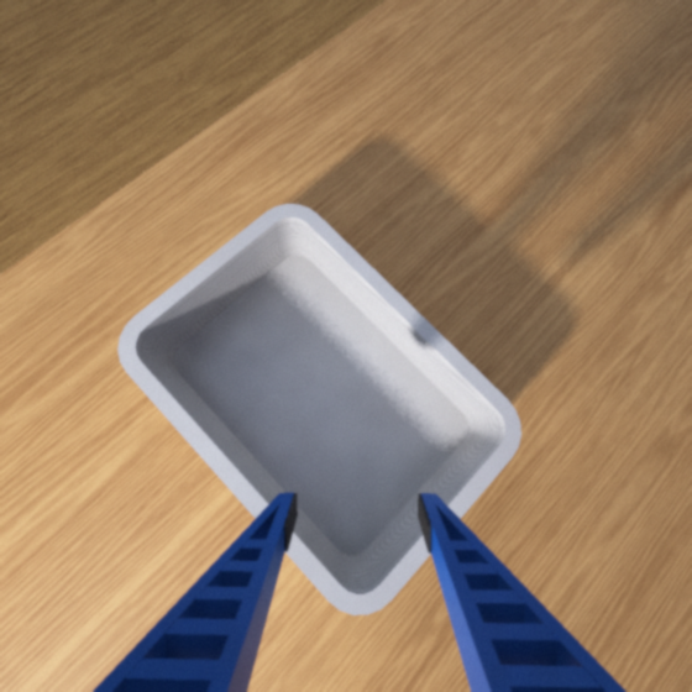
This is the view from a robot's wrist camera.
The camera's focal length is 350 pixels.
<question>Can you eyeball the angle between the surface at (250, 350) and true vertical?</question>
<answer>90 degrees</answer>
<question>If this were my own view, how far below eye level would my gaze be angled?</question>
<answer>78 degrees</answer>
